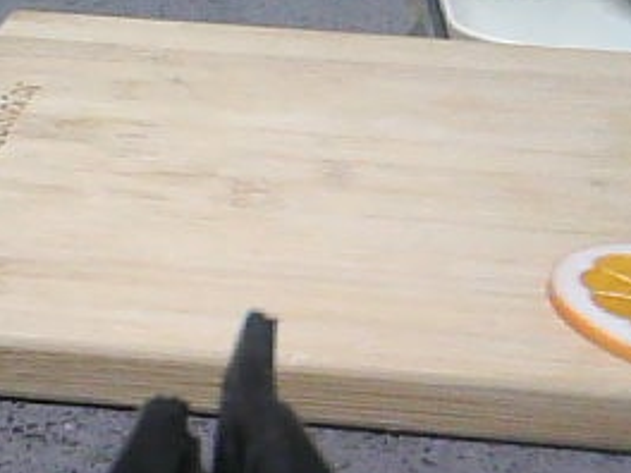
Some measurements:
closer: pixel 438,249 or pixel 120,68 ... Pixel 438,249.
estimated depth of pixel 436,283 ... 28.7cm.
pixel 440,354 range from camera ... 25.9cm.
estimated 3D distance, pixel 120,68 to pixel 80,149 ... 7.4cm.
